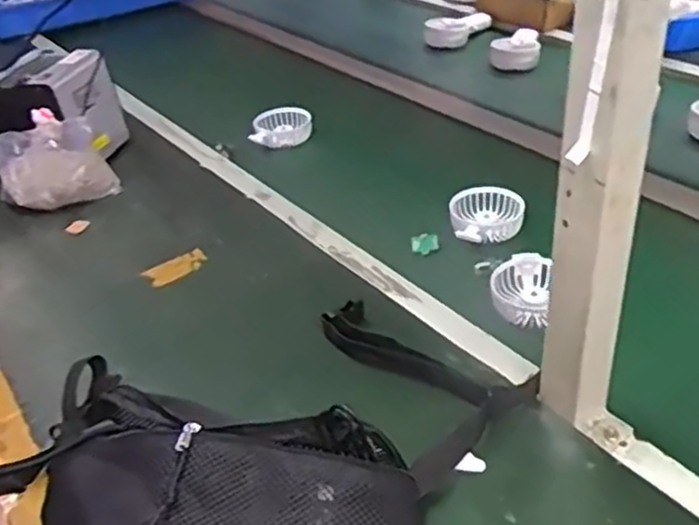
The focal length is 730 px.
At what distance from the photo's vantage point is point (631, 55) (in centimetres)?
43.5

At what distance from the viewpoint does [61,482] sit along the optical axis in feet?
1.816

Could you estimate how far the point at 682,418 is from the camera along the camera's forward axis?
918 mm

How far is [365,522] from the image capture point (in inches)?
19.52

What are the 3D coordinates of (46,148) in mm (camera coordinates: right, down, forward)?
(-400, -150, 976)

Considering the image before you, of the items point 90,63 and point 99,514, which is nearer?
point 99,514

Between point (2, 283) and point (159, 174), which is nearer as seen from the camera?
point (2, 283)

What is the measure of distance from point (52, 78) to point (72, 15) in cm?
71.8

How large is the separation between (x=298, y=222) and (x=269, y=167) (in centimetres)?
25.6

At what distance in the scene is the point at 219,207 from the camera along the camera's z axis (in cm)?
91.9

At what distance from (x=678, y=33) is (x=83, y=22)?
1.227 metres

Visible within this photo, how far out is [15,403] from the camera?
2.265ft

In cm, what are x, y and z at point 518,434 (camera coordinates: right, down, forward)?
(13.8, 14.0, 59.2)

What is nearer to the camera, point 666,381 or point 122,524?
point 122,524

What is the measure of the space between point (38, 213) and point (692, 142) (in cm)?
92.1

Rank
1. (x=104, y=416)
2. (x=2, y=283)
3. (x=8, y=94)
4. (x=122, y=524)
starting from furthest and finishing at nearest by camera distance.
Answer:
(x=8, y=94) > (x=2, y=283) > (x=104, y=416) > (x=122, y=524)

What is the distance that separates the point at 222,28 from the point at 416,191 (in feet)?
2.151

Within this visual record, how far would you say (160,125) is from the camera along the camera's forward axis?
118.3 cm

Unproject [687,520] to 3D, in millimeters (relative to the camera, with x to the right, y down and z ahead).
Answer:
(237, 181, 507)

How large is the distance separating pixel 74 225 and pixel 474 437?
1.977 feet

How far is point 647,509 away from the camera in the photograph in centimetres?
51.7

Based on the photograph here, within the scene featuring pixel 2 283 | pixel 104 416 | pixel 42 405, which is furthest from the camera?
pixel 2 283

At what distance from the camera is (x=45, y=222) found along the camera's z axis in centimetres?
98.6
